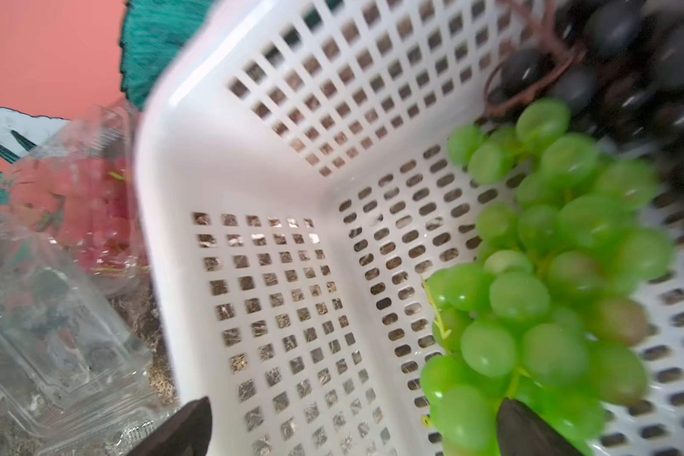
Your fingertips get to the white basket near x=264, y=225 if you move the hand 4.8 cm to the left, 2.8 cm up and 8.1 cm forward.
